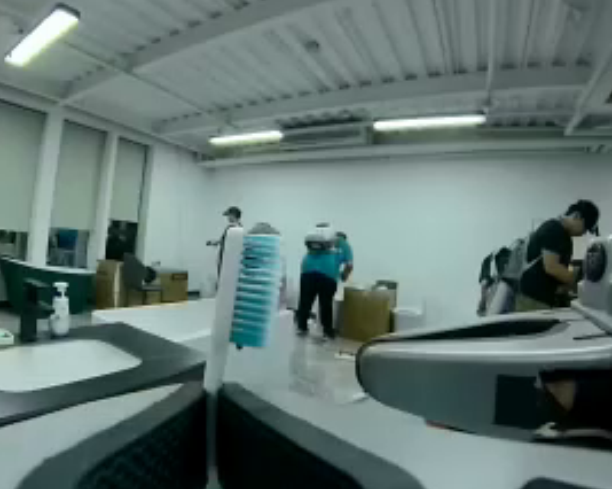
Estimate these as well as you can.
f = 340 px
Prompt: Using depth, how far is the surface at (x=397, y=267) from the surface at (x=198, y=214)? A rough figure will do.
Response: roughly 11 feet

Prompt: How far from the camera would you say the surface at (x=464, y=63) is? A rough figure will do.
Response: roughly 10 feet

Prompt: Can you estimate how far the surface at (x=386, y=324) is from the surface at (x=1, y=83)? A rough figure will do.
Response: roughly 19 feet

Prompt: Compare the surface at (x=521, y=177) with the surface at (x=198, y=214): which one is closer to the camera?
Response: the surface at (x=521, y=177)

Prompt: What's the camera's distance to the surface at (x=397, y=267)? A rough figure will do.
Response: roughly 16 feet

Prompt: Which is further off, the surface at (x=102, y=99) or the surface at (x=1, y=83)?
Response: the surface at (x=102, y=99)

